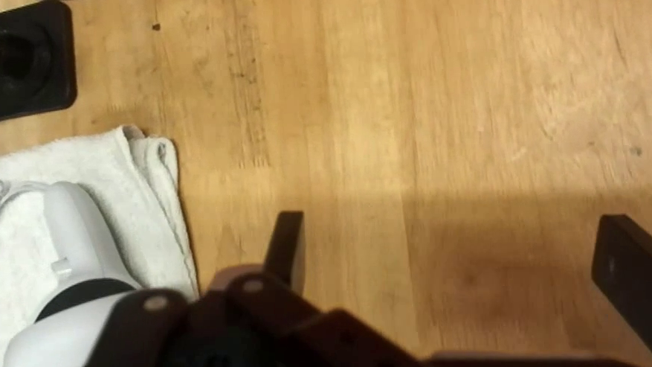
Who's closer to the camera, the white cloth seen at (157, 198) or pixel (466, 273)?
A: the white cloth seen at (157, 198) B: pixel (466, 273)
B
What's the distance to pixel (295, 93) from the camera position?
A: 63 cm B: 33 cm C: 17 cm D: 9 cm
B
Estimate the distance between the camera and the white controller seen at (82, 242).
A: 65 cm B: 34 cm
B
